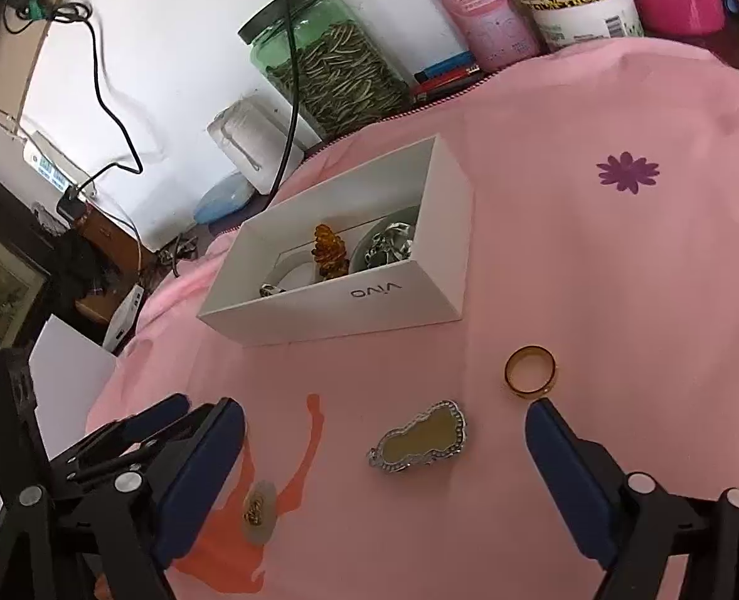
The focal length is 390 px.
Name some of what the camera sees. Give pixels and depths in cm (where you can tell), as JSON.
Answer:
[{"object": "matt pink cloth", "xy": [607, 279], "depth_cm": 14.0}, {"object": "green jar", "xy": [325, 60], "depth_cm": 28.8}, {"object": "gold ring", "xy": [532, 372]}, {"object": "pendant", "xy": [419, 437], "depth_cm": 15.2}]

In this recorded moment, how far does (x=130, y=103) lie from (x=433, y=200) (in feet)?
1.682

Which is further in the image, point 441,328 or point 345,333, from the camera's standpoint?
point 345,333

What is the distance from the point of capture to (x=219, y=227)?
1.730ft

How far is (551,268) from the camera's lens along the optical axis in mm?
162

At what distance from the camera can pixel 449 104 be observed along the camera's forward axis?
0.943ft

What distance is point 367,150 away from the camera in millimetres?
316

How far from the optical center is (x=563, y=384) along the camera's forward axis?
13.1 centimetres

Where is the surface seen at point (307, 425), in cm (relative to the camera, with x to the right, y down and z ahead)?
(-3.5, 6.9, 20.3)

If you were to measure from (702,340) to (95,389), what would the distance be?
1.851 ft

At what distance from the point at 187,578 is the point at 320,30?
430mm

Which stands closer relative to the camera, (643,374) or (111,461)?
(643,374)

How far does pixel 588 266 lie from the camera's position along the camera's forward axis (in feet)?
0.491

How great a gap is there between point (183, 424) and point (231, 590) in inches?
4.02

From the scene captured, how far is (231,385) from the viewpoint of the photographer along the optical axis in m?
0.270

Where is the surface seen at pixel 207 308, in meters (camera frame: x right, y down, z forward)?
(-0.119, 0.006, 0.267)

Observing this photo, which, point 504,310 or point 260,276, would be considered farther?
point 260,276

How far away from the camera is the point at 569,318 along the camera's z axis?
0.144 m
